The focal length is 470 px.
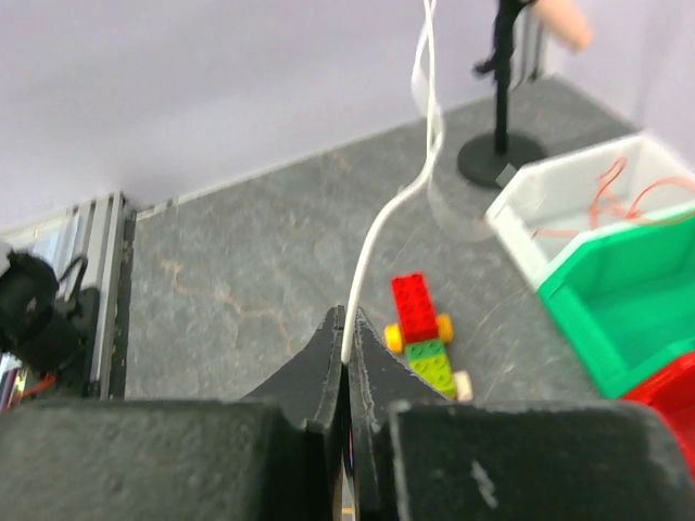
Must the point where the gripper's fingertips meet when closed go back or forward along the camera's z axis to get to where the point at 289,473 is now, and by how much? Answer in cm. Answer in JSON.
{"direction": "back", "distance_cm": 10.7}

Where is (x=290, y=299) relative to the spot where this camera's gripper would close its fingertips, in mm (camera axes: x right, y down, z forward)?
(-65, 27, 391)

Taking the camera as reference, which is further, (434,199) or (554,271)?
(434,199)

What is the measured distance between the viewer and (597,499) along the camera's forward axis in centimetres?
2.9

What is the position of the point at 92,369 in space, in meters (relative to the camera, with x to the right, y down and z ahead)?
(-0.285, 0.122, 0.524)

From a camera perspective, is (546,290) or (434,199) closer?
(546,290)

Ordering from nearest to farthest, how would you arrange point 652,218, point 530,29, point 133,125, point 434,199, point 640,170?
1. point 652,218
2. point 640,170
3. point 434,199
4. point 133,125
5. point 530,29

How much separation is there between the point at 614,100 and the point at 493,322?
423mm

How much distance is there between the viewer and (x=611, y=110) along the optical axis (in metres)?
0.67

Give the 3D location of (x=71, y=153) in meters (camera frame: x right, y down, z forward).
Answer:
(-0.416, -0.161, 0.704)

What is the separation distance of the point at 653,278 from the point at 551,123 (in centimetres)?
31.0

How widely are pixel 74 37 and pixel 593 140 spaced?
70.0 centimetres

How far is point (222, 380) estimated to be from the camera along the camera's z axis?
19.01 inches

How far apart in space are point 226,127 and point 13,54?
0.28m

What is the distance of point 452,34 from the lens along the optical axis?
0.74m

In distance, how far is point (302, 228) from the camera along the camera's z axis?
0.62m

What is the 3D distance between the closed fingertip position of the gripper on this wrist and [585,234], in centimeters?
34.2

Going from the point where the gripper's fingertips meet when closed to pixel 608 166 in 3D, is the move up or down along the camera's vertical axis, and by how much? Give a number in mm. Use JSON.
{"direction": "up", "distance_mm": 119}

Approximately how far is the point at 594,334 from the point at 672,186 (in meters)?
0.20

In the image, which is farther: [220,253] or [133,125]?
[133,125]

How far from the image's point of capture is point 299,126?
2.537 ft

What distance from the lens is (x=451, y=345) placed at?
1.503 feet

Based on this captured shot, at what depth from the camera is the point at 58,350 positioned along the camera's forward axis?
0.51 m

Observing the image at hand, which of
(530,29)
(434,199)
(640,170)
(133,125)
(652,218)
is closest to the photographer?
(652,218)

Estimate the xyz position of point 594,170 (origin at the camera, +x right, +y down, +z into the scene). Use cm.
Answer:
(26.7, -9.7, 50.2)

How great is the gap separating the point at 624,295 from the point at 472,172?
0.24m

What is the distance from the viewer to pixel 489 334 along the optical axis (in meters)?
0.46
